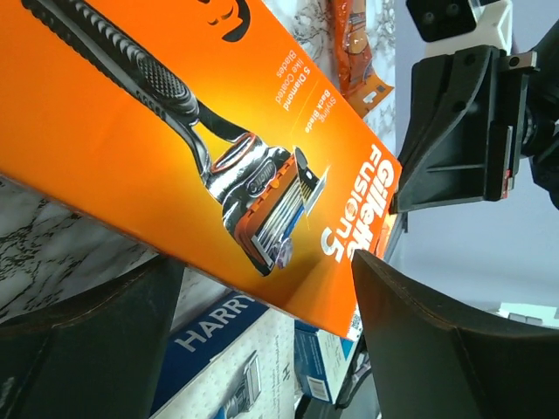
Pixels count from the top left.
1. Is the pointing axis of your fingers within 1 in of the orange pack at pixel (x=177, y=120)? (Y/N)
N
